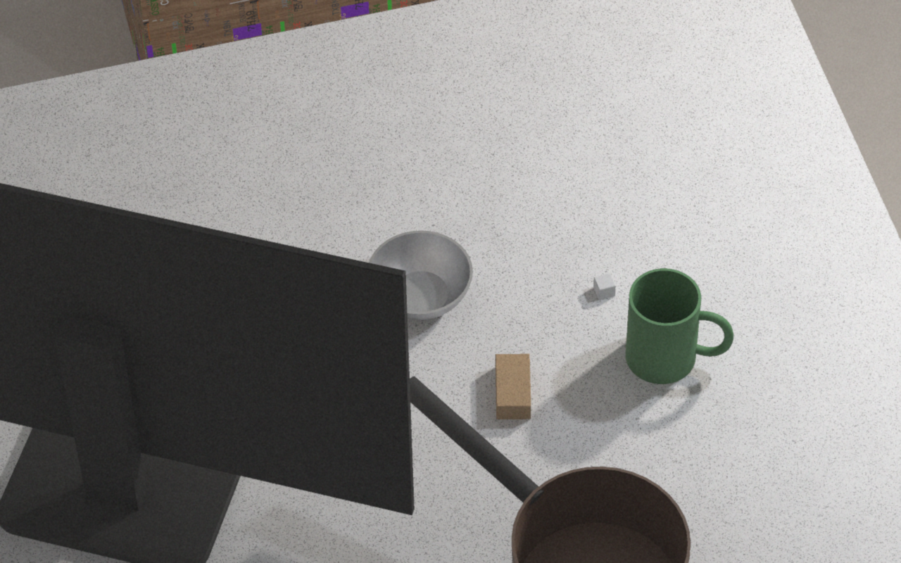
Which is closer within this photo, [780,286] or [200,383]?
[200,383]

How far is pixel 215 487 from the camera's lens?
2950 millimetres

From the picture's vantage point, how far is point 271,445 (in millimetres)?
2822

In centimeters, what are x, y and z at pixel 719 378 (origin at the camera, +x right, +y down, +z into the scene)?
(27.6, 10.0, 303.7)

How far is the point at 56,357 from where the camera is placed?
9.206 ft

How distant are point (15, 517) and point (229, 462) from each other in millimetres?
232

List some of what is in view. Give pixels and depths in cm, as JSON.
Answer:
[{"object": "block", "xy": [604, 286], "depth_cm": 308.8}, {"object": "bowl", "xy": [428, 271], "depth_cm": 312.0}]

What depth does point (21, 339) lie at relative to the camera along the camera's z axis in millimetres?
2799

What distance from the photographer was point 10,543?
2.924m

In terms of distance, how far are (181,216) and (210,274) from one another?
55.4 cm

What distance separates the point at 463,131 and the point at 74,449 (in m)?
0.578

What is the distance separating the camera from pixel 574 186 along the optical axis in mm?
3195

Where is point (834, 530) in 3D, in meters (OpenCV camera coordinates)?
(0.378, 0.245, 2.923)

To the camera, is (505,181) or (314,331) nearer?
(314,331)

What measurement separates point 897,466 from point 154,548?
0.744 m

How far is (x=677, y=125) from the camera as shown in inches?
127.79

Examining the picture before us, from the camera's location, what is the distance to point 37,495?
2947 millimetres
